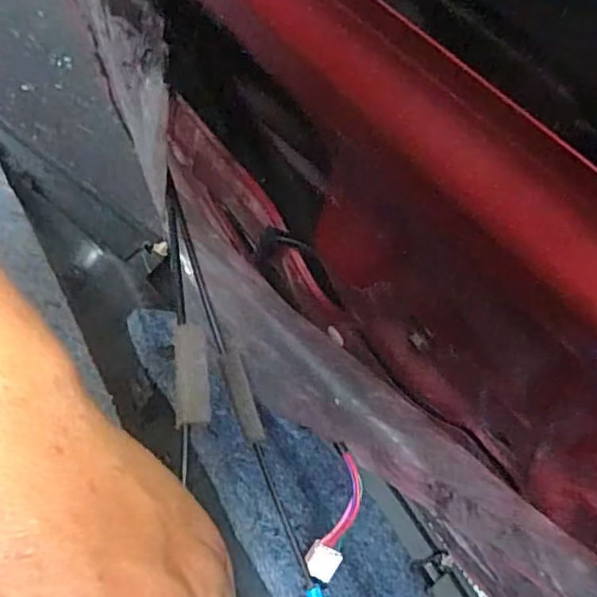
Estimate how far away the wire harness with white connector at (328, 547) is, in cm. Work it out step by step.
Edges: (355, 462), (313, 582)
Real span ≈ 9.4 cm
Apparent span = √((355 - 313)² + (582 - 462)²) = 127 px
Focal length ≈ 600 px
Depth = focal length · real span / apparent span = 600 · 9.4 / 127 = 44.4 cm
